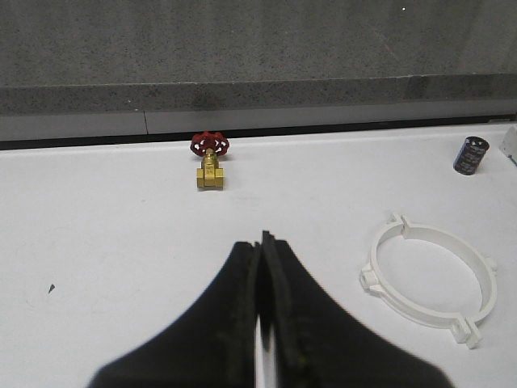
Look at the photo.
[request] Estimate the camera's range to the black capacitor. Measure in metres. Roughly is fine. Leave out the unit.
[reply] 0.52
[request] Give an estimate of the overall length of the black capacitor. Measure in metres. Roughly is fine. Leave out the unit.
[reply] 0.05
